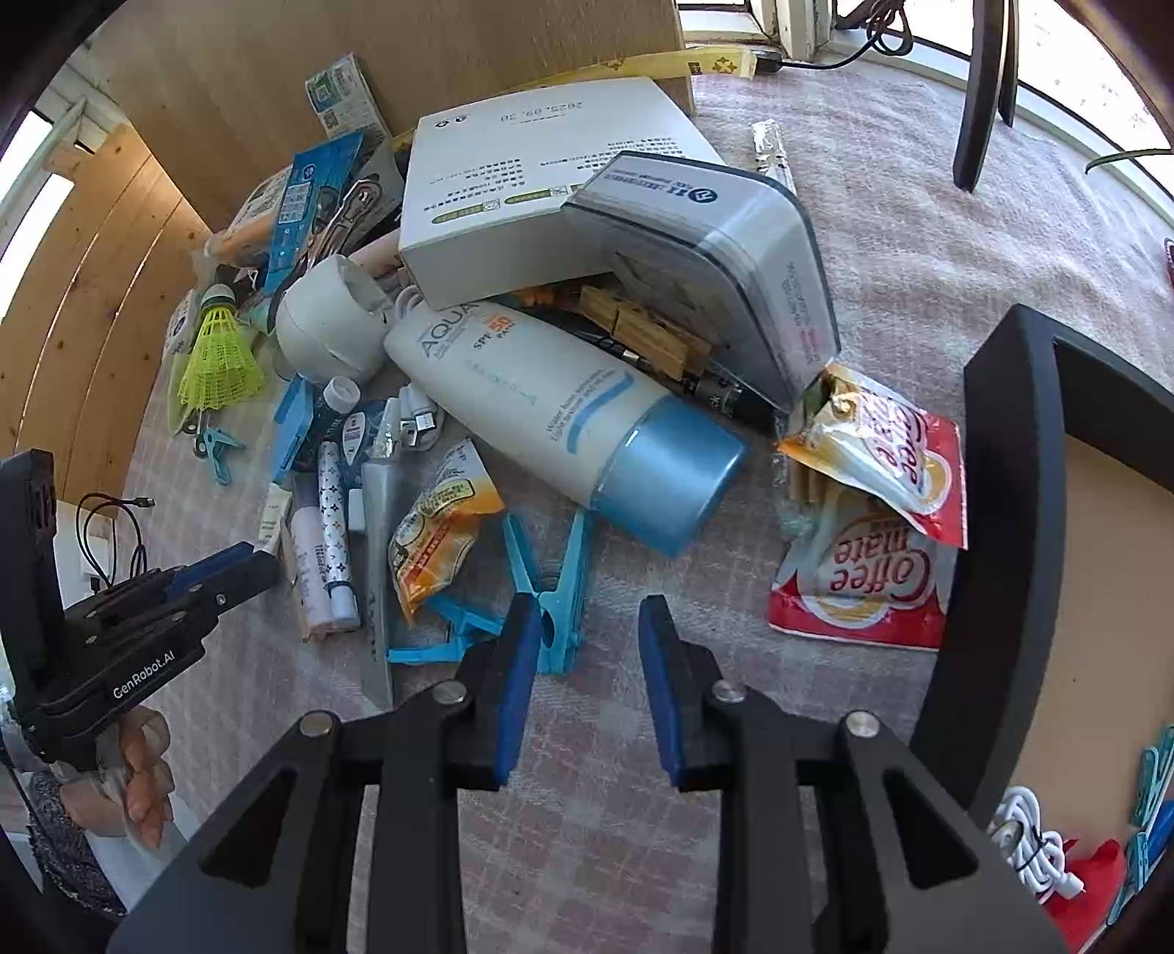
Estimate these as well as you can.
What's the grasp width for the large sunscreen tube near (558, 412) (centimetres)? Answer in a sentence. The width across the large sunscreen tube near (558, 412) works out to 4.4 cm.
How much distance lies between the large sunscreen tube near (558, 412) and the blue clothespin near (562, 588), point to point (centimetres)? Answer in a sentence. The estimated distance from the blue clothespin near (562, 588) to the large sunscreen tube near (558, 412) is 5.2 cm.
